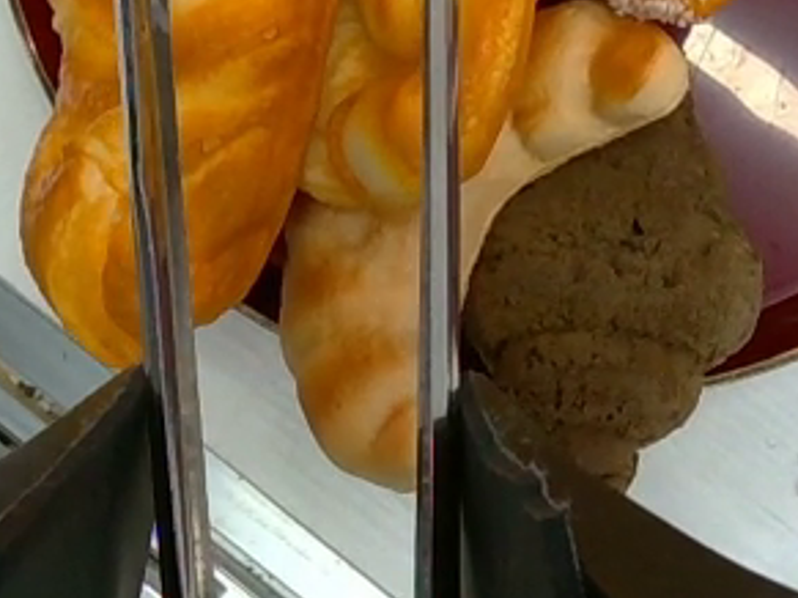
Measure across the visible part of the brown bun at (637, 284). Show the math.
Actual size ≈ 5.8 cm
Opposite edges: (532, 186), (720, 362)
Size in pixels = √((720 - 532)² + (362 - 186)²) = 258 px
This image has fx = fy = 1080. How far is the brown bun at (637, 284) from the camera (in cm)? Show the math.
Depth = focal length · actual size / size in pixels = 1080 · 5.8 / 258 = 24.3 cm
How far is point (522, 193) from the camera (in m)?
0.25
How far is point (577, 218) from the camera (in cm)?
24.6
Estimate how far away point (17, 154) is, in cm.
33.0
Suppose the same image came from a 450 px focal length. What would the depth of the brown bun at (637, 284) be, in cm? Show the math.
Depth = focal length · actual size / size in pixels = 450 · 5.8 / 258 = 10.1 cm
